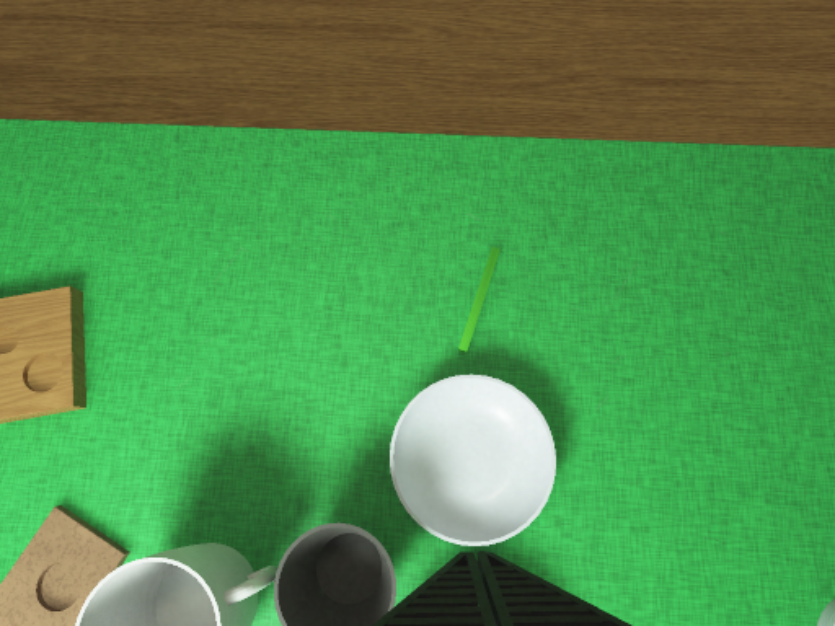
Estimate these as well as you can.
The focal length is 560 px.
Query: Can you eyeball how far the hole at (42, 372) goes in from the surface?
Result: 6 mm.
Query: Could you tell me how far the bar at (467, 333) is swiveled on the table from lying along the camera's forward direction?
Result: 23 degrees.
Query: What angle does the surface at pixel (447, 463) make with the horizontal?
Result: 0 degrees.
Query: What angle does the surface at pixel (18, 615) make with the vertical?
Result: 90 degrees.
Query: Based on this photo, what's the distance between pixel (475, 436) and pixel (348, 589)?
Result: 163 mm.
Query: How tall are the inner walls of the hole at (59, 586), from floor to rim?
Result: 6 mm.
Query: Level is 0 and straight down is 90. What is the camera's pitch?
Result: 76 degrees.
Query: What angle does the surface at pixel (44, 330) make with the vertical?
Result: 90 degrees.
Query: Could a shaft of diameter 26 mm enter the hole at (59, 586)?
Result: Yes.
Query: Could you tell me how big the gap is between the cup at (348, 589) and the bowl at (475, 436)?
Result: 32 mm.
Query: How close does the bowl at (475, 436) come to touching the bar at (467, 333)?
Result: 31 mm.
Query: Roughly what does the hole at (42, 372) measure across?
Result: 35 mm.
